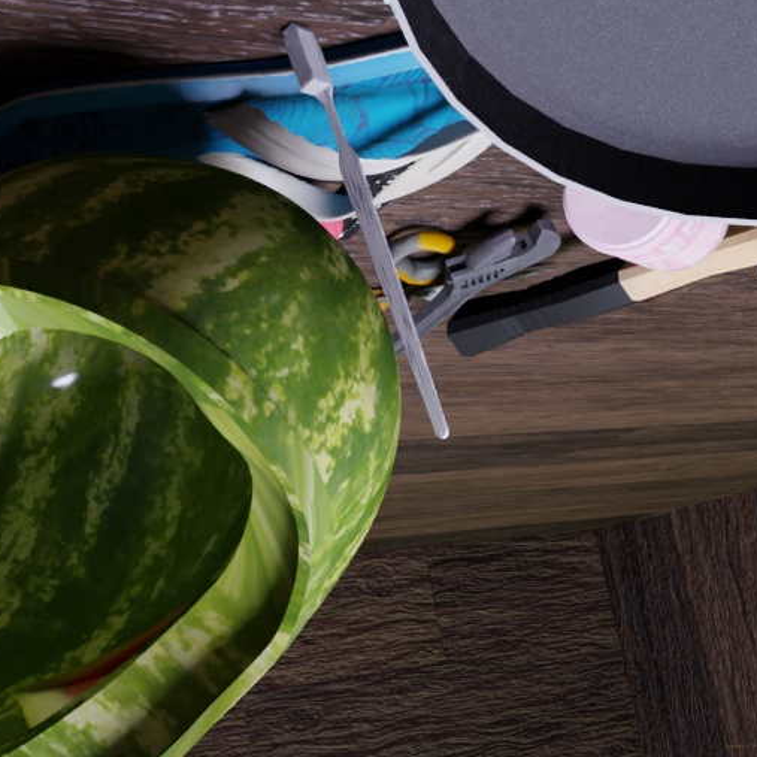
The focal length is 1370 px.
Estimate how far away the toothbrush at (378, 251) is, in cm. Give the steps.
Edge pixels: (295, 24), (441, 439)
True size parallel to the image plane ≈ 16.5 cm
Size in pixels = √((441 − 295)² + (439 − 24)²) = 440 px
Distance from the camera = focal length × true size ÷ size in pixels = 1370 × 16.5 ÷ 440 = 51.4 cm
